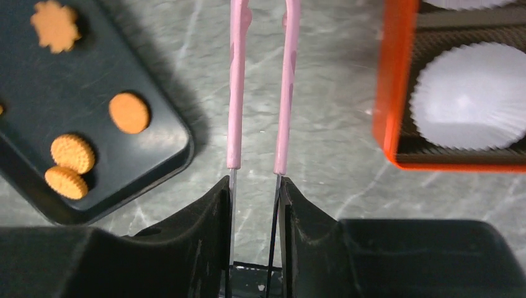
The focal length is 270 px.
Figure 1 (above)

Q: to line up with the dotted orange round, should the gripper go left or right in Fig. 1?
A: Left.
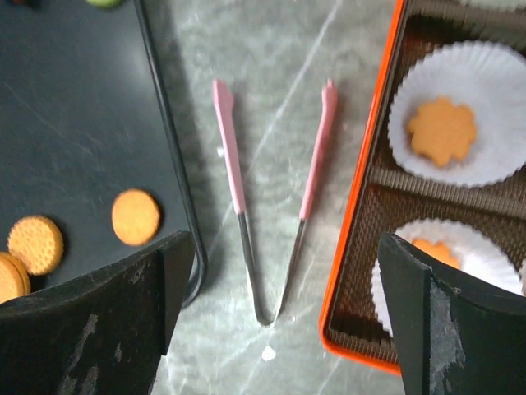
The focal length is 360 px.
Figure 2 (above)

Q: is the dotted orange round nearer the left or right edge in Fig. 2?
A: Left.
